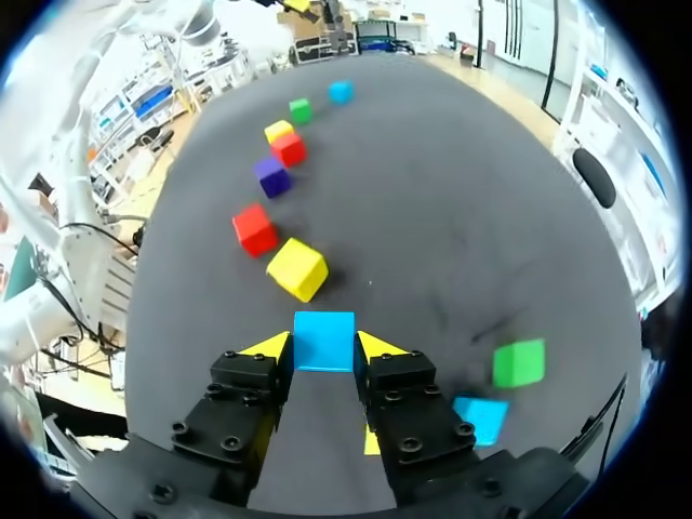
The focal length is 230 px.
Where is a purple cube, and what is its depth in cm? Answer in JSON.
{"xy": [273, 176], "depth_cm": 22.0}
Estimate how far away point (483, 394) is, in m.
0.12
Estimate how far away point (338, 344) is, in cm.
10.2
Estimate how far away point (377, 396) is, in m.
0.06
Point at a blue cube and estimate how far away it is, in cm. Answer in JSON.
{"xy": [323, 337], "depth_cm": 10.4}
